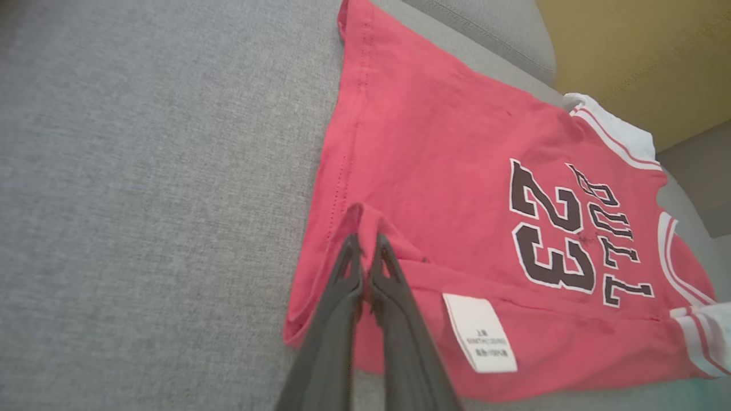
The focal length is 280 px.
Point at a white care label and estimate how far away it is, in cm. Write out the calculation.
Pixel: (480, 334)
Edges: (462, 295), (498, 373)
Apparent span = √((498 − 462)² + (373 − 295)²) = 86 px
Actual span ≈ 3.4 cm
Depth = focal length × actual span / apparent span = 280 × 3.4 / 86 = 11.1 cm
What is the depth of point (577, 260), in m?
0.21
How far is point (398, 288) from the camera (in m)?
0.08
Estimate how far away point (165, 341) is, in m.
0.10
